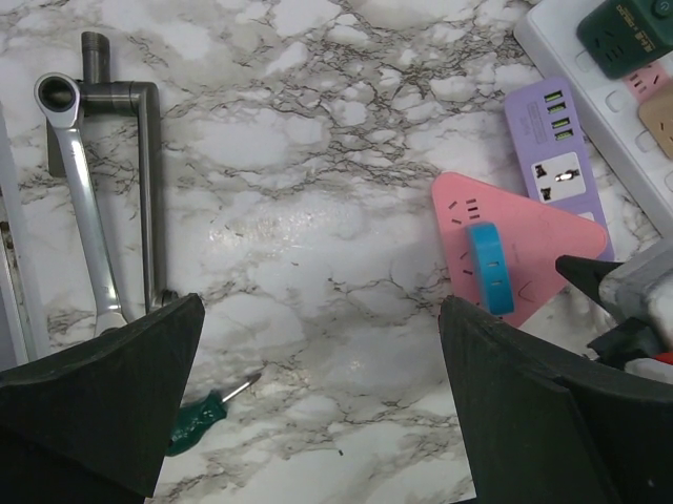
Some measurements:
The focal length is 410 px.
Prompt: Find which of the socket at (606, 104) and the plug at (541, 112) is closer to the robot's fingertips.
Response: the plug

